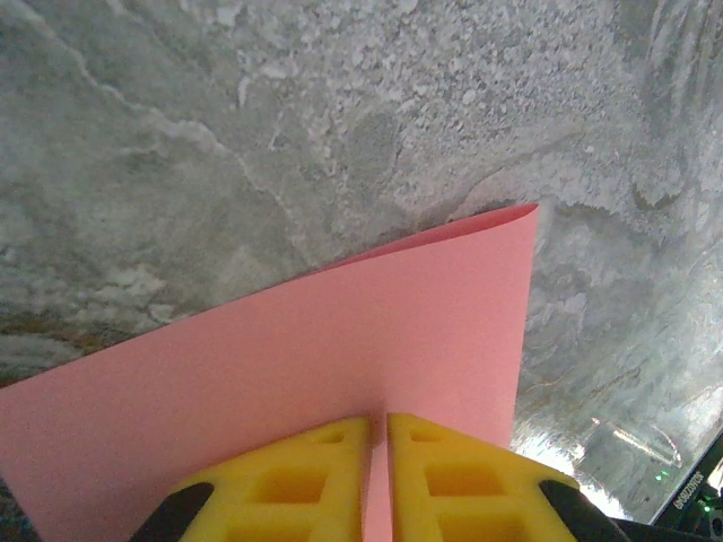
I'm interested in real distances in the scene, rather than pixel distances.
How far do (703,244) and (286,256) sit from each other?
0.201 metres

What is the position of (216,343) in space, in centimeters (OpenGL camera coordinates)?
(-2.2, -1.1, -6.5)

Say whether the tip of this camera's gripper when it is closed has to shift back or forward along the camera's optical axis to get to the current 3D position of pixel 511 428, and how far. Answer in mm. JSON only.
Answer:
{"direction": "forward", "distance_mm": 41}

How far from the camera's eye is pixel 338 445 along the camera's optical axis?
7.4 centimetres

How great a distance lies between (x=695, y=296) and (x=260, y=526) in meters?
0.228

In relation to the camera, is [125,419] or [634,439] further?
[634,439]

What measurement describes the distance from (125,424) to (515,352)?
9.4cm

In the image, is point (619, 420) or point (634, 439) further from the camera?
point (634, 439)

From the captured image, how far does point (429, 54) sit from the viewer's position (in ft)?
0.239

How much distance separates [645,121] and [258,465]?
0.438 feet

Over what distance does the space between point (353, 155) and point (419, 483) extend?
50mm

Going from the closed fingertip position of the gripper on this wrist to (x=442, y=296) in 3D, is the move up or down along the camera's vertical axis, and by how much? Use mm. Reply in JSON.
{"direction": "up", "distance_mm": 30}

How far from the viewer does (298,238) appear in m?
0.069

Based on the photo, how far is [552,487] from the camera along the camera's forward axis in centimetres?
6.1

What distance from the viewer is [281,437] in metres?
0.079

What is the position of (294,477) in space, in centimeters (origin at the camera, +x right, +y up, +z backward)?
(-1.2, -3.3, -7.1)

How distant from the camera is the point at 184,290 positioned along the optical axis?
0.198 feet

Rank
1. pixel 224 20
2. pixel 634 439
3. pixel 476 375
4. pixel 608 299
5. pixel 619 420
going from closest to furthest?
pixel 224 20
pixel 476 375
pixel 608 299
pixel 619 420
pixel 634 439

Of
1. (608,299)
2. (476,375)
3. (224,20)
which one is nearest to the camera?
(224,20)

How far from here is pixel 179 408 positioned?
0.065 m

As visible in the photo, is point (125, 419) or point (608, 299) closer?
point (125, 419)

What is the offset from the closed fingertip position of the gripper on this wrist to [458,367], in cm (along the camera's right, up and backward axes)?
(2.0, 1.2, -1.1)

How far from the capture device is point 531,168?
0.326 feet

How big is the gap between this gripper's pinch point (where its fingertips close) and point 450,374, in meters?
0.023

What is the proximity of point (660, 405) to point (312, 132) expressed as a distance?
9.88 inches

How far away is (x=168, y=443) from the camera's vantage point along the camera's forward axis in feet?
0.217

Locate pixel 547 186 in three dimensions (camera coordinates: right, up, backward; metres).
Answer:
(0.043, 0.020, -0.105)
